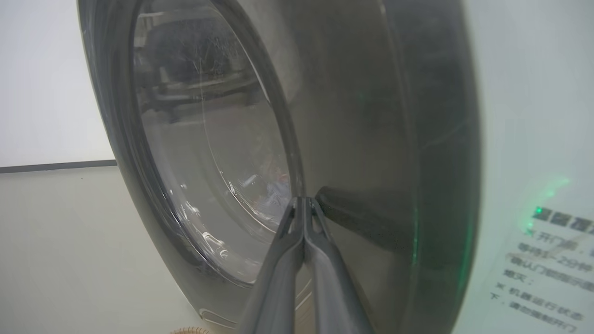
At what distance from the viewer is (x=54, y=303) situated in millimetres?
610

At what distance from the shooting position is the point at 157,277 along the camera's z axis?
0.697m

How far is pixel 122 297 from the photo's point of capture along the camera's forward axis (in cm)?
63.0

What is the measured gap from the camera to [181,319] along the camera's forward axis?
0.573 metres

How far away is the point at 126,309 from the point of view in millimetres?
603

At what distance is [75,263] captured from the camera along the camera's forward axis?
715mm

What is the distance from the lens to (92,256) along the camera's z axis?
72.4cm

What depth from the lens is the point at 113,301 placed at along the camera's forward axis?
2.028 feet
